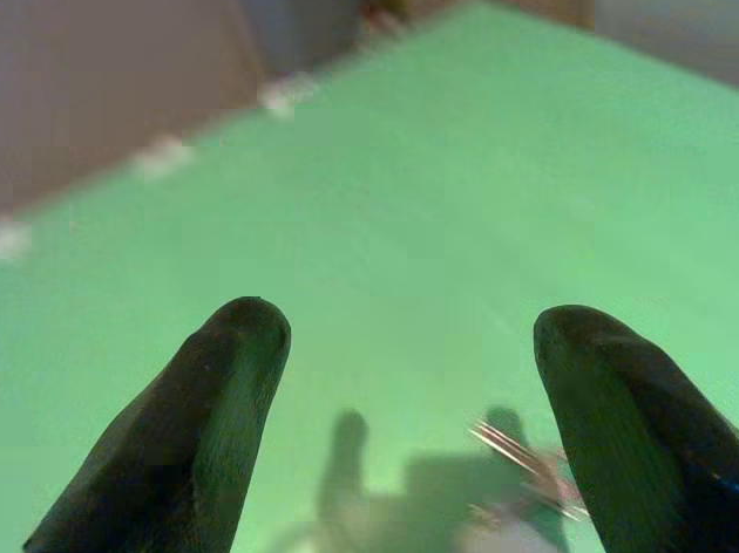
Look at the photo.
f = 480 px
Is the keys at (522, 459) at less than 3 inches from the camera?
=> No.
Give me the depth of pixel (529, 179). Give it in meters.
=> 0.26
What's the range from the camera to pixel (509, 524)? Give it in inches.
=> 6
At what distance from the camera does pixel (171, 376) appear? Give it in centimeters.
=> 7
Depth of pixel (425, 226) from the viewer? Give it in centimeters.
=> 25
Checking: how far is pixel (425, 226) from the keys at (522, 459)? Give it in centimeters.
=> 13
